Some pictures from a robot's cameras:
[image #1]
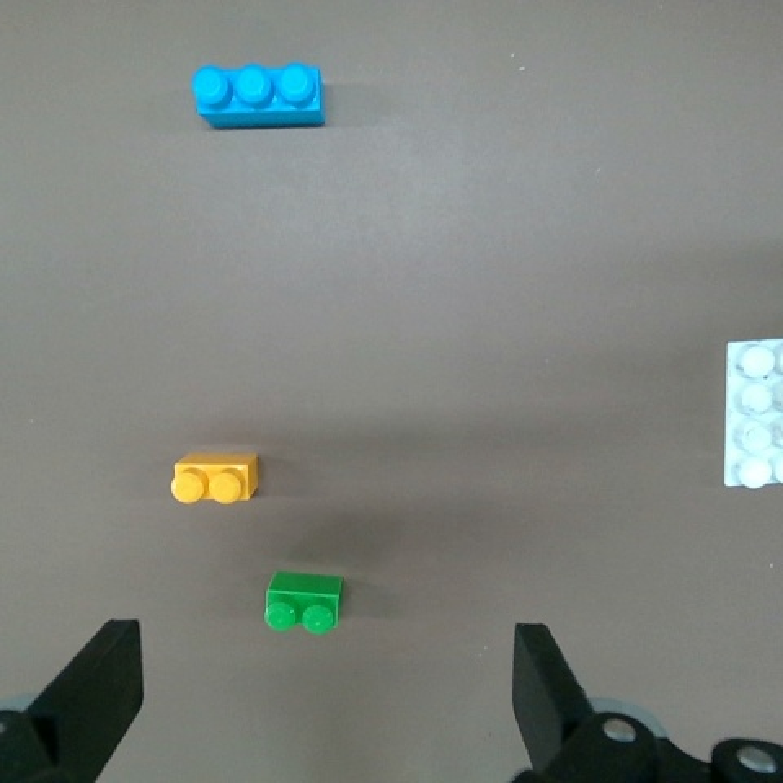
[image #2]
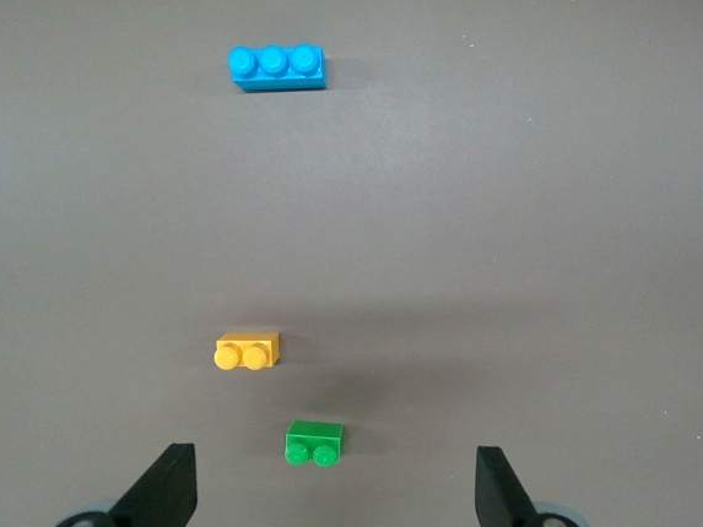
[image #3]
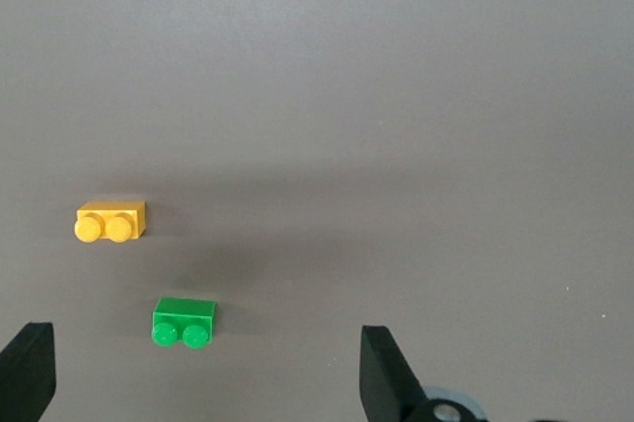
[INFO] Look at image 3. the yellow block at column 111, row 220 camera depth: 52 centimeters
